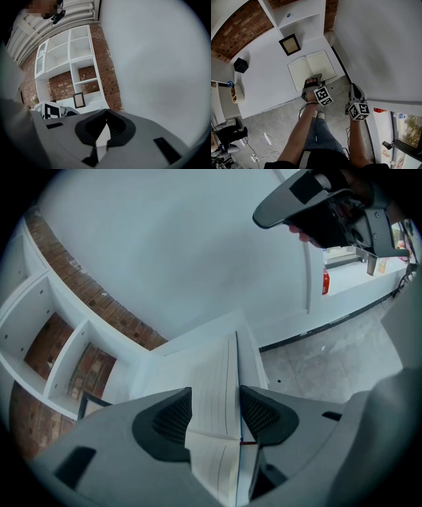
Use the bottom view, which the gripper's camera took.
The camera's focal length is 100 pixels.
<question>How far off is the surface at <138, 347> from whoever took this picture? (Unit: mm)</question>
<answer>309 mm</answer>
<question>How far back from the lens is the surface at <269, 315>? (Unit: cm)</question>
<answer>57 cm</answer>
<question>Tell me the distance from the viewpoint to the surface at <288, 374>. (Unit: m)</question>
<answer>0.68 m</answer>
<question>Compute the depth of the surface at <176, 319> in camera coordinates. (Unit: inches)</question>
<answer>24 in</answer>
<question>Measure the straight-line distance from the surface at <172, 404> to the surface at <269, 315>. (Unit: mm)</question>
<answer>660 mm</answer>
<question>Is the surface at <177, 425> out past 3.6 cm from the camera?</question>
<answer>yes</answer>
